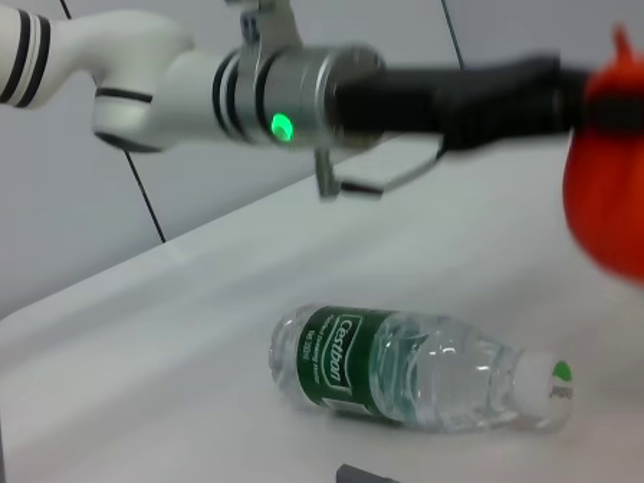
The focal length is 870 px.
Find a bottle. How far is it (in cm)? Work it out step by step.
Pixel: (427, 373)
Edges: (410, 424), (433, 317)
Apparent size = sqrt((433 - 410)^2 + (424 - 317)^2) = 109 px
Real size: about 5.8 cm
Depth = focal length * real size / apparent size = 870 * 5.8 / 109 = 46.3 cm
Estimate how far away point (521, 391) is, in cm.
43.7
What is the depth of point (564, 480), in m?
0.412
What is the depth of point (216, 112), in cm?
52.3
